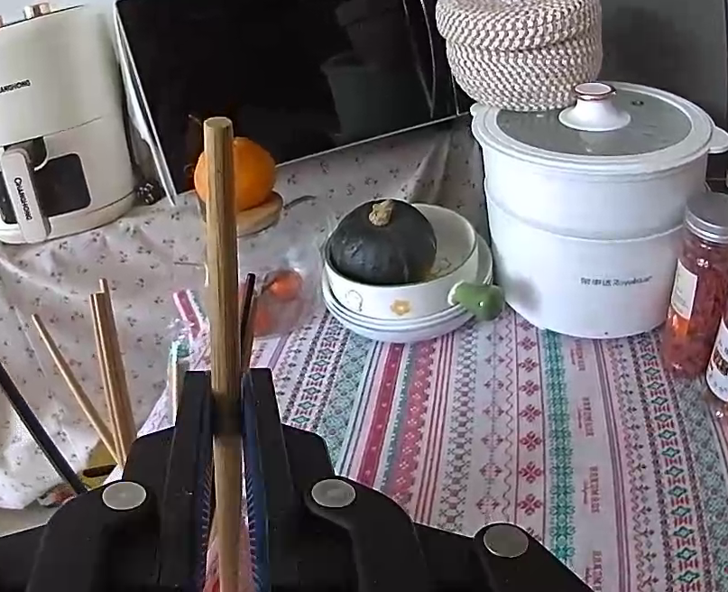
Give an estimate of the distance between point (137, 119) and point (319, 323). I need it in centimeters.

It's about 33.1 centimeters.

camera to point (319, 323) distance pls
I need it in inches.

It's about 22.6 inches away.

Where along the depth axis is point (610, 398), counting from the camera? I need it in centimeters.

43.1 centimeters or so.

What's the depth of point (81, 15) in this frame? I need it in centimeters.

The camera is 55.0 centimeters from point (81, 15).

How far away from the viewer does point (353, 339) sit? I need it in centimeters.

It's about 54.4 centimeters away.

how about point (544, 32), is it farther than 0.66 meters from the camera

no

